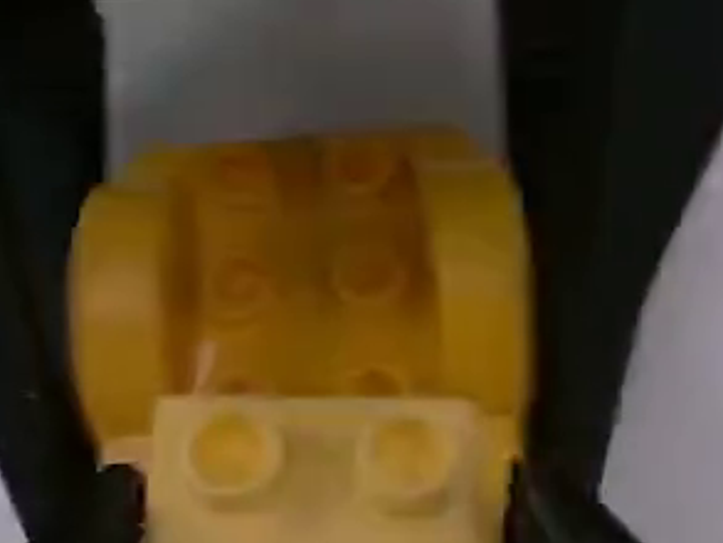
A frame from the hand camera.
### Is point (497,220) in front of point (309,420), as seen from the camera? Return a boolean.
false

### Is point (650,425) in front of point (430,331), as seen from the camera? Return a boolean.
false

### What is the depth value of point (159,534)?
9.1 centimetres

### Give me the depth of point (35,364).
11.0 centimetres

### How far off is point (297,507) from whoever took this picture?
9.3 centimetres

### Give the 3D distance separating point (159,534) and point (35,364).
2.9 centimetres

